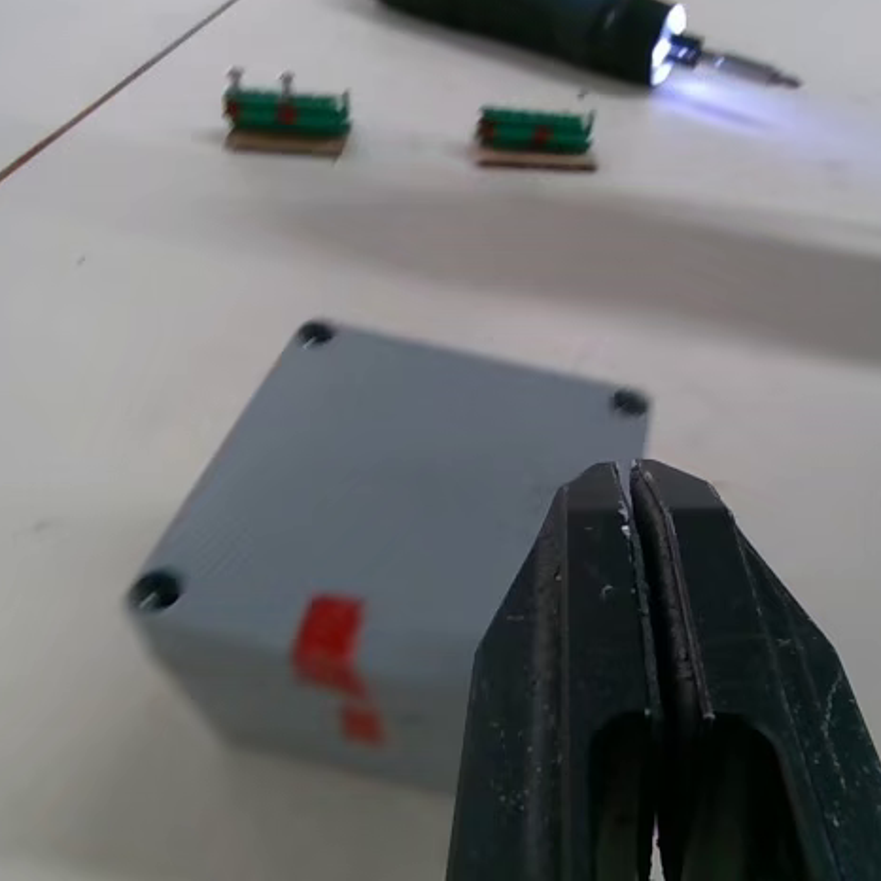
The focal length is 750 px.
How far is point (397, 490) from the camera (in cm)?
13.2
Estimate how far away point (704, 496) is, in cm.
7.9
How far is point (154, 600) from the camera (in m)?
0.116
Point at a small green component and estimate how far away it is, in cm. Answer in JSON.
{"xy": [505, 129], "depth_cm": 30.3}
